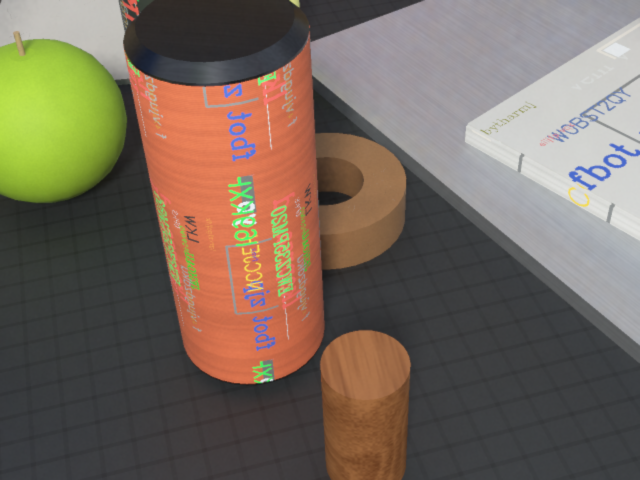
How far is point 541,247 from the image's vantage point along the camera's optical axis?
0.375m

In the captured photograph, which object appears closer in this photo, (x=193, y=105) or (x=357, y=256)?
(x=193, y=105)

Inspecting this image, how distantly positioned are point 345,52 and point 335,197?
0.107 meters

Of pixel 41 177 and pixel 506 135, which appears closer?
pixel 41 177

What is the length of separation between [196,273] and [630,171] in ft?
0.643

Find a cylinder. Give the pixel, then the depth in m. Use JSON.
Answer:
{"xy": [365, 406], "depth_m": 0.272}

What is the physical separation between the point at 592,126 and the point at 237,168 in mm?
209

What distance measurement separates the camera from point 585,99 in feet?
1.419

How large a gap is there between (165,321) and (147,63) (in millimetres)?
136

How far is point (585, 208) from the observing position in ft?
1.280

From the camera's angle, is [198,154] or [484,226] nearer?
[198,154]

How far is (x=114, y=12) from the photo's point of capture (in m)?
0.538

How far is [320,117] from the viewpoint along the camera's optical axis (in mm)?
460

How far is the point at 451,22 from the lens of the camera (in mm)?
506

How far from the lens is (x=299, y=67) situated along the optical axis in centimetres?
26.2

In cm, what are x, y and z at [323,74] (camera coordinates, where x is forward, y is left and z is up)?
(47.3, -0.2, 8.3)

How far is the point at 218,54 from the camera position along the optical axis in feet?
0.827

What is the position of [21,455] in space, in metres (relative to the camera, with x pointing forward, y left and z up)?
(0.321, 0.101, -0.073)
